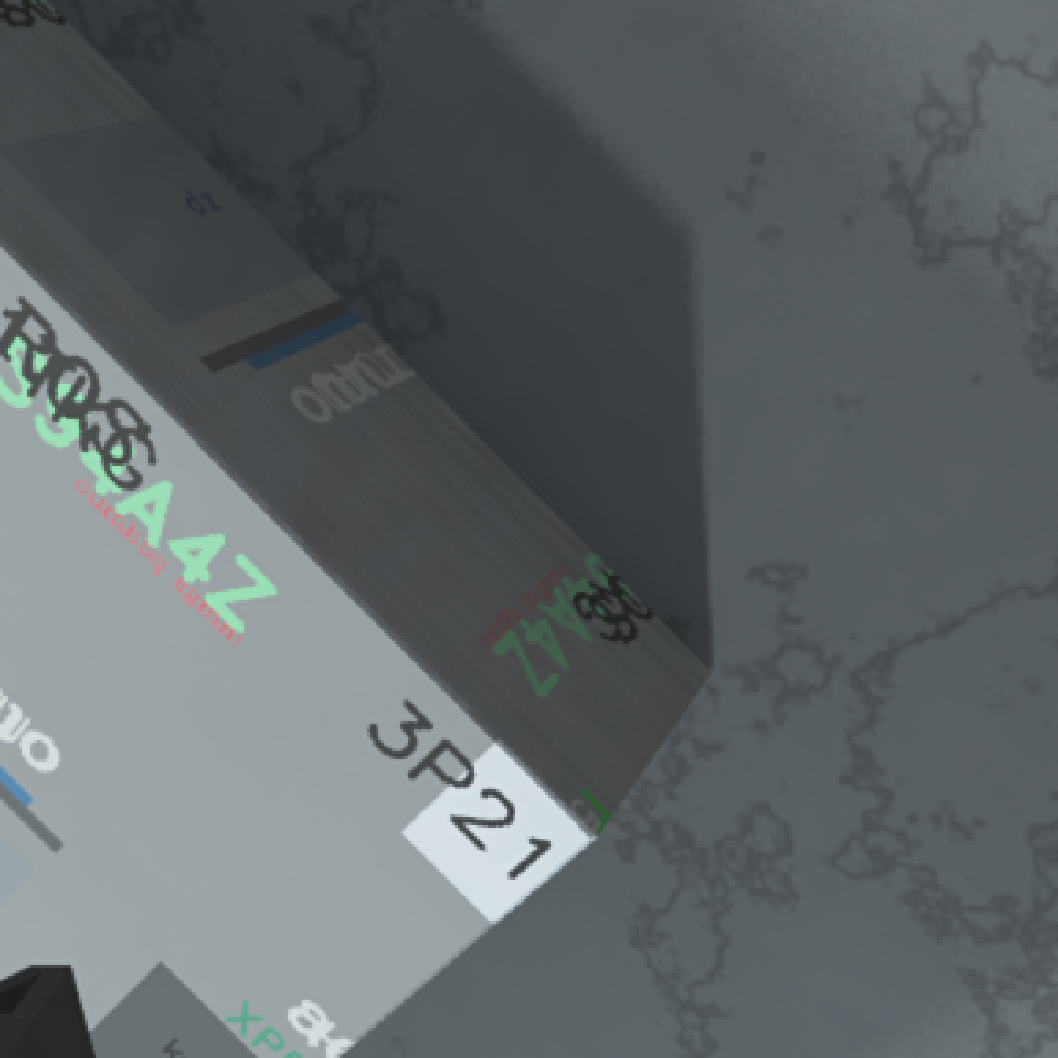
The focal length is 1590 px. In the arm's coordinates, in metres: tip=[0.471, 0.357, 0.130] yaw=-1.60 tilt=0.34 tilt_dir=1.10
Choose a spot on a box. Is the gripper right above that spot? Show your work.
Box: at (108, 579)
Spot straight below the gripper: (915, 459)
Offset right in the picture ≈ -0.134 m
Offset up in the picture ≈ -0.013 m
Picture right, in the arm's axes = (cos(yaw), sin(yaw)) = (cos(-1.60), sin(-1.60)) = (-0.029, -1.000)
Picture up, in the arm's axes = (-sin(yaw), cos(yaw)) = (1.000, -0.029)
Move = offset right · picture right + offset up · picture up = -0.134 · (-0.029, -1.000) + (-0.013) · (1.000, -0.029) = (-0.009, 0.134) m
New position = tip + move = (0.471, 0.357) + (-0.009, 0.134) = (0.462, 0.491) m
Distance to move = √((-0.009)² + 0.134²) = 0.134 m
Lined up (within 0.02 m)? 0.134 ≥ 0.02, so no
